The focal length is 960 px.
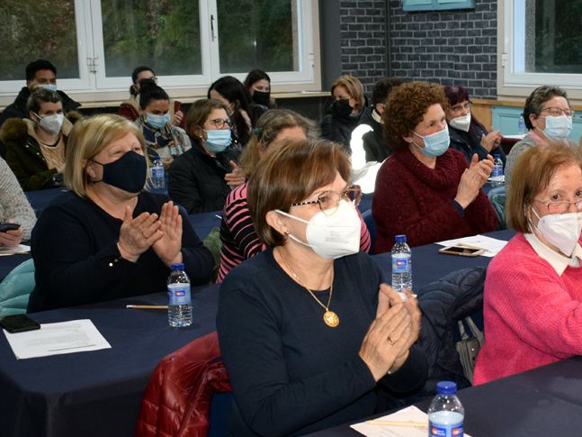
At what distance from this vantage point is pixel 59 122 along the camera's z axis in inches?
276

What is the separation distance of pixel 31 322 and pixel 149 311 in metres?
0.36

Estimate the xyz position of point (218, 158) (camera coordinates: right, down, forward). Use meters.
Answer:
(-0.40, -0.34, 5.49)

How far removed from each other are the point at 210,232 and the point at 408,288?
4.65 feet

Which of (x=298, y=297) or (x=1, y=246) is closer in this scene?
(x=298, y=297)

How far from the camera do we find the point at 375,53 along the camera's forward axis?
11188mm

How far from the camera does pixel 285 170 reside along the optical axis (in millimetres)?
2254

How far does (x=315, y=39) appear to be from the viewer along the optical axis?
36.4ft

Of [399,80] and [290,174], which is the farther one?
[399,80]

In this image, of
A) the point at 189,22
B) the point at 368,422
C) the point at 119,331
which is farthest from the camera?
the point at 189,22

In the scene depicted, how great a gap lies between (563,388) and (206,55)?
877 centimetres

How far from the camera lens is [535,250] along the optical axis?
8.02 ft

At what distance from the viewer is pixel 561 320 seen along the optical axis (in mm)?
2254

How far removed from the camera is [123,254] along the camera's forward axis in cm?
312

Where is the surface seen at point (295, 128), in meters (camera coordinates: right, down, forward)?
(0.02, -0.39, 4.23)

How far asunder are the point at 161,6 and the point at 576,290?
329 inches

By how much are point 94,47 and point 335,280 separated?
26.7ft

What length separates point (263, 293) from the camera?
2.12 meters

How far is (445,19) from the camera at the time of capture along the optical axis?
407 inches

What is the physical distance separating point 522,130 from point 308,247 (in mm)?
7363

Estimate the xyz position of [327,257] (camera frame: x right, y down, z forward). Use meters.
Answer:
(0.09, 0.09, 2.23)

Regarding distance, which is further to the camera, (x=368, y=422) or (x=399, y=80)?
(x=399, y=80)

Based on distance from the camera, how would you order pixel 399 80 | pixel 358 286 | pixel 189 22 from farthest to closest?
pixel 189 22
pixel 399 80
pixel 358 286
